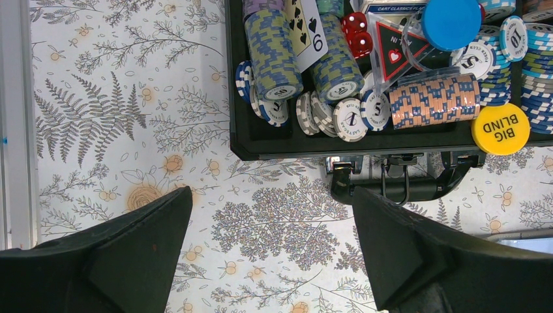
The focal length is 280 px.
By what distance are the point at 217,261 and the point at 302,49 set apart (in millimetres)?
242

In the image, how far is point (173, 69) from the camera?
306mm

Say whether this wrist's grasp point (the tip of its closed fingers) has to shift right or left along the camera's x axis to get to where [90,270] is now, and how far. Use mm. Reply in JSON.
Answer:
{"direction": "left", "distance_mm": 44}

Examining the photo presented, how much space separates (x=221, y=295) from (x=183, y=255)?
0.063 m

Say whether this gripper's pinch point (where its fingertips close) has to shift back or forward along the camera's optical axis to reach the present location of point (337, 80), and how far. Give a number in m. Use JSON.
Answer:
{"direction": "forward", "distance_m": 0.075}

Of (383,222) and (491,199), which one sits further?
(491,199)

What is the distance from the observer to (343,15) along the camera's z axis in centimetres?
24.7

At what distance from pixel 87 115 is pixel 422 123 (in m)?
0.346

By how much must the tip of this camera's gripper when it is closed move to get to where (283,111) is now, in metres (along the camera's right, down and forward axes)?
(0.008, -0.064, 0.120)

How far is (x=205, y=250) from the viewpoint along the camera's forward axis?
1.038 feet

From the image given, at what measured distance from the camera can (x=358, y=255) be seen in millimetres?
320

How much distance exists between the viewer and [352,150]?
260 millimetres

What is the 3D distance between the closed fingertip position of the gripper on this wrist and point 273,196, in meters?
0.167

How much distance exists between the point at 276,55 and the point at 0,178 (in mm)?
356

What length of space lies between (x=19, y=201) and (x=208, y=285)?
0.806ft

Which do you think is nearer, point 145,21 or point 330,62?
point 330,62

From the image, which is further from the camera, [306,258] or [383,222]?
[306,258]

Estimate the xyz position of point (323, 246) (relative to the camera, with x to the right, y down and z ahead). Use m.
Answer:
(0.051, 0.099, 0.319)

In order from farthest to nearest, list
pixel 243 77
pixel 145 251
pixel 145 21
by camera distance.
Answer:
pixel 145 21 → pixel 243 77 → pixel 145 251

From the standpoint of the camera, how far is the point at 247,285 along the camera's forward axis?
319mm

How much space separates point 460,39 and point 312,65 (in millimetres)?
126

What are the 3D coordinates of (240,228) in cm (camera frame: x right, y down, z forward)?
(-4.2, 7.8, 31.6)

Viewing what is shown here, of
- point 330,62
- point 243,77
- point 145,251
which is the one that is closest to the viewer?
point 145,251

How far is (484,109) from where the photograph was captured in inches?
10.12

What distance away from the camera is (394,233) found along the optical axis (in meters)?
0.099

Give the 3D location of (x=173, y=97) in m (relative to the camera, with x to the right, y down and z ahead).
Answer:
(-0.115, -0.068, 0.308)

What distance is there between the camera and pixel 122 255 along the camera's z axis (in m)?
0.082
